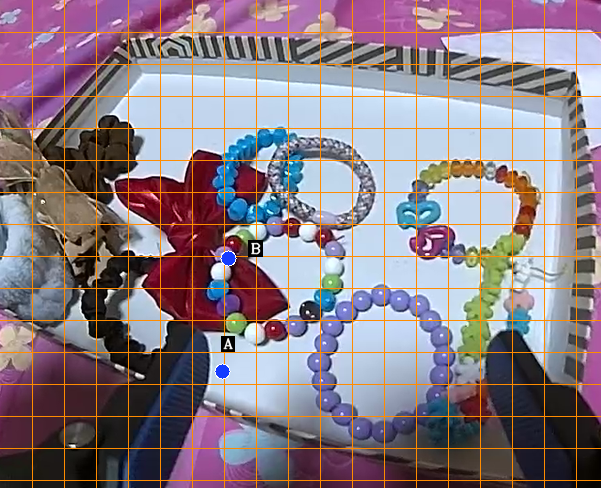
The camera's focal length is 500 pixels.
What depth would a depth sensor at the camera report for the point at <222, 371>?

about 222 mm

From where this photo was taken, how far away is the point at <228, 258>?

about 238 mm

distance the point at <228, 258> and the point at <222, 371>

about 54 mm

